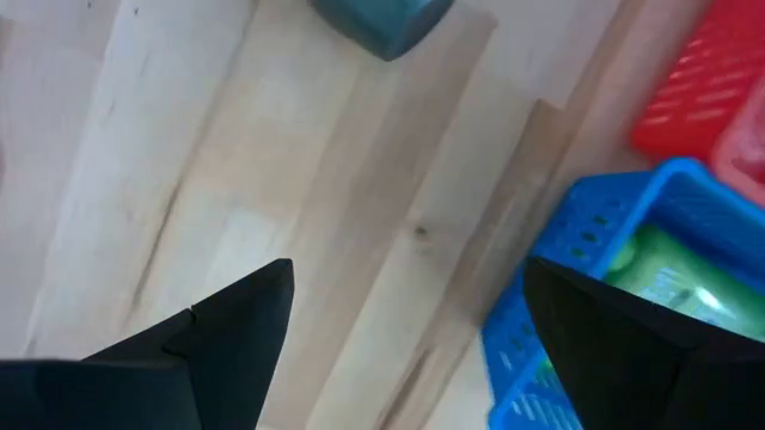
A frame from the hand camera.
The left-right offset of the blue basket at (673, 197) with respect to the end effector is 9.9 centimetres right.
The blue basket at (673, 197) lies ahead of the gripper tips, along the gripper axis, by 4.1 centimetres.
